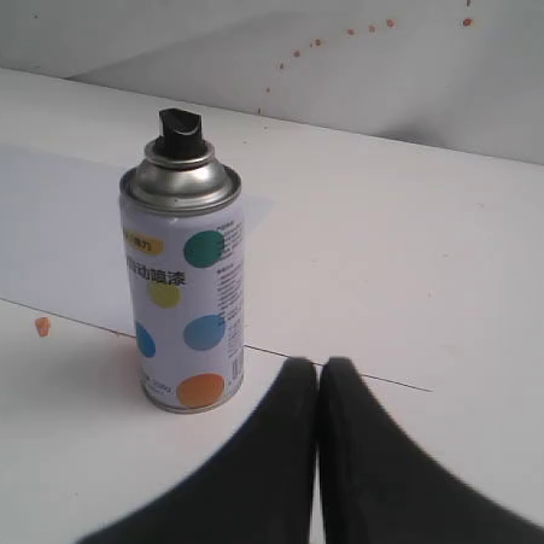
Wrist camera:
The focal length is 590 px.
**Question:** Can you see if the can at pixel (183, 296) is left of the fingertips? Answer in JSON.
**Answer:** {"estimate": true}

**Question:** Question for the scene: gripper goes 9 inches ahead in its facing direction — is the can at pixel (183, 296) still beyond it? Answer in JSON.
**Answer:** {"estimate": false}

